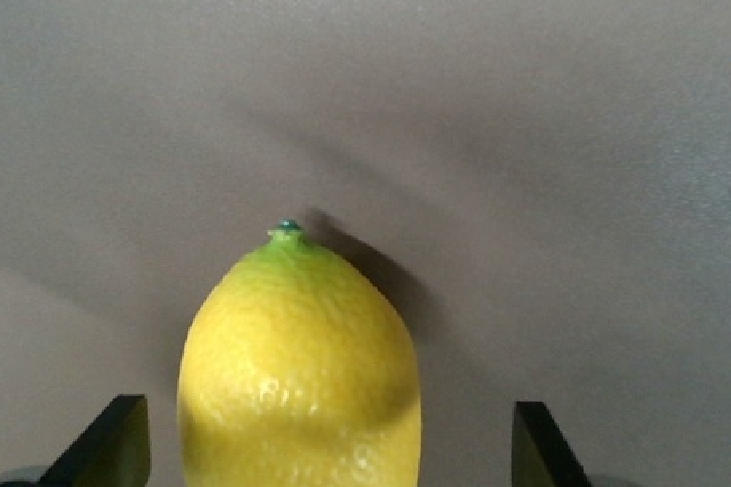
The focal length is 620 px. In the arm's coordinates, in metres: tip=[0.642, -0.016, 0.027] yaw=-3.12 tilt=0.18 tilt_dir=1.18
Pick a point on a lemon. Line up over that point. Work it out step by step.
Lemon: at (299, 409)
Going straight down, the gripper lands at: (331, 430)
Gap right in the picture ~ -0.002 m
Gap up in the picture ~ 0.025 m
Picture right, in the arm's axes = (cos(yaw), sin(yaw)) = (cos(-3.12), sin(-3.12)) = (-1.000, -0.022)
Picture up, in the arm's axes = (-sin(yaw), cos(yaw)) = (0.022, -1.000)
Move = gap right * picture right + gap up * picture up = -0.002 * (-1.000, -0.022) + 0.025 * (0.022, -1.000) = (0.003, -0.025) m
Goal = tip + move = (0.642, -0.016) + (0.003, -0.025) = (0.645, -0.041) m
Length of the move = sqrt(0.003**2 + (-0.025)**2) = 0.025 m
Lined up before the move (within 0.02 m)? 0.025 >= 0.02, so no
